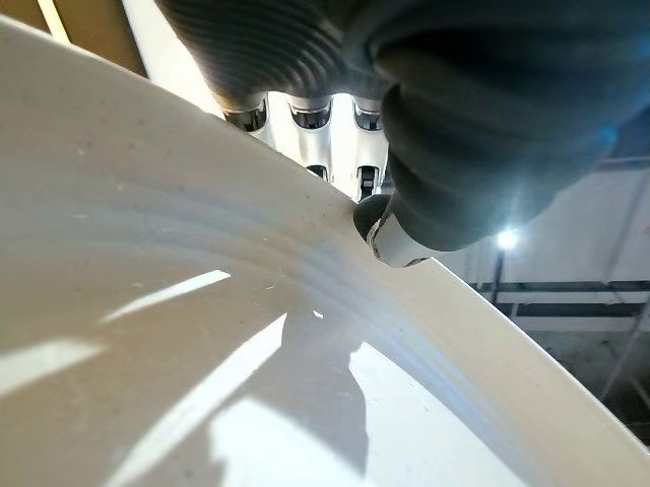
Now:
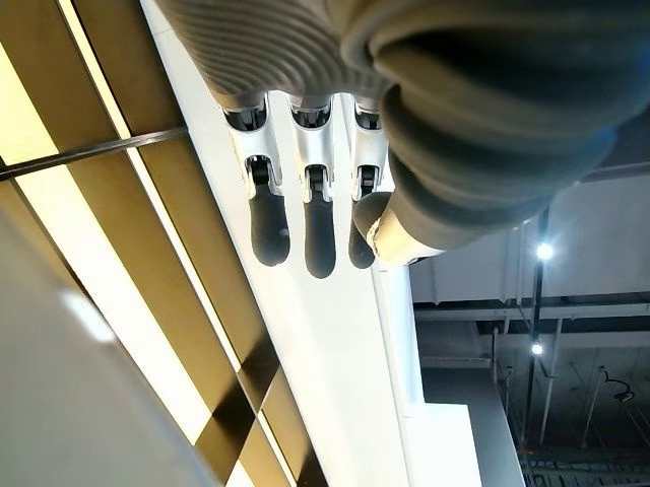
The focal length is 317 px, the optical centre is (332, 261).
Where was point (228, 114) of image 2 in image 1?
on the gripper
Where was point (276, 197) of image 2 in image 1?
moved
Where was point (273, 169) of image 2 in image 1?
moved
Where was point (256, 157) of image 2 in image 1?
moved
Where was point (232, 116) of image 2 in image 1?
on the gripper
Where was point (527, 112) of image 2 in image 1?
on the gripper
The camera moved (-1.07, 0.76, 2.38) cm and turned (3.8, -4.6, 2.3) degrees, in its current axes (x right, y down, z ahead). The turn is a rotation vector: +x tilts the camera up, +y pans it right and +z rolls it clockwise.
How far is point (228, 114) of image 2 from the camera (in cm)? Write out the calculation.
Match in image 1: it moves with the camera, so can't triangulate
Estimated depth ≈ 11.7 cm
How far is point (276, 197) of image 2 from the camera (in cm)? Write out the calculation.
Match in image 1: it moved, so can't triangulate
Estimated depth ≈ 15.0 cm
